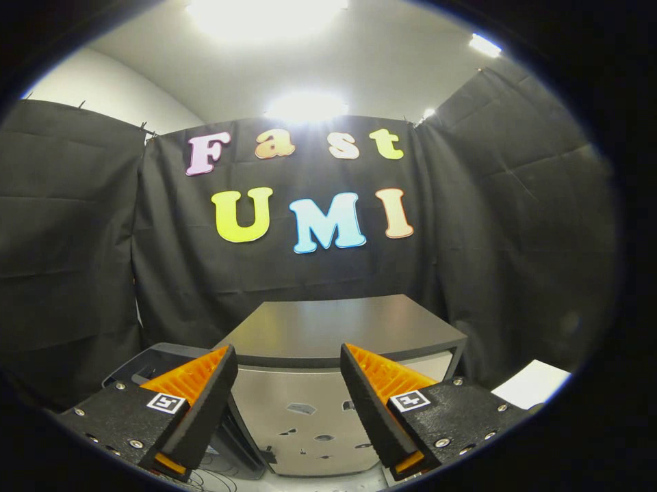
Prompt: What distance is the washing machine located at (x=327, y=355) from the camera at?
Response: 264 mm.

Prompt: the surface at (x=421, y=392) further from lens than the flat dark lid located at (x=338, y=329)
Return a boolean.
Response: False

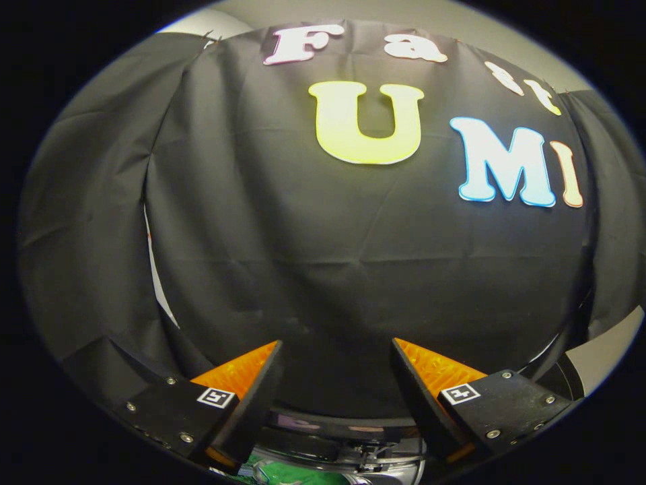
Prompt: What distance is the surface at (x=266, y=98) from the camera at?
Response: 473 mm.

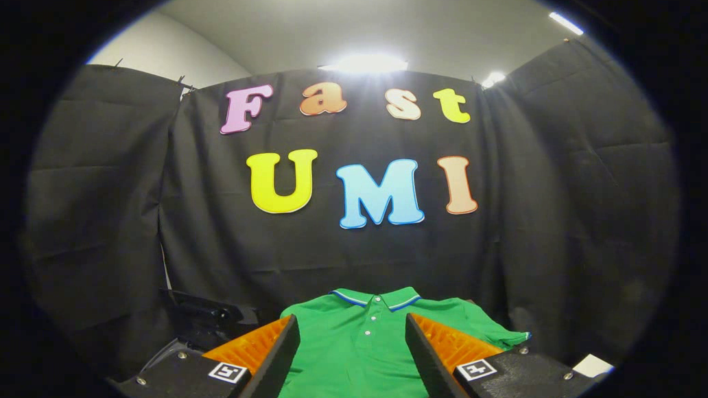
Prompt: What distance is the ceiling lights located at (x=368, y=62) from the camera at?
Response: 2394 mm.

